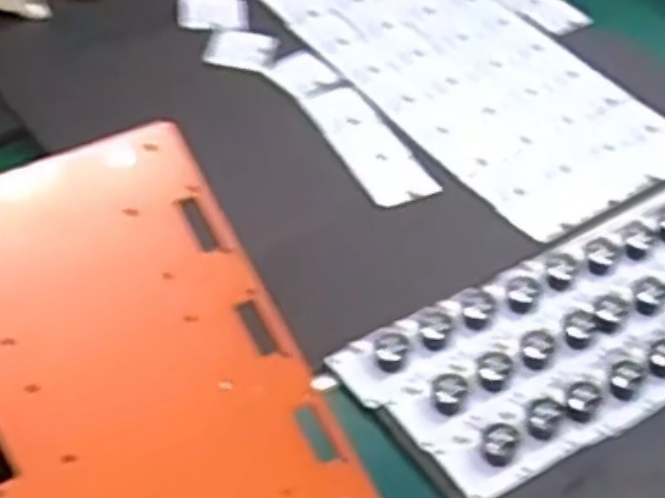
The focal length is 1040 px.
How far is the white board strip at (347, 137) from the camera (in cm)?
79.6
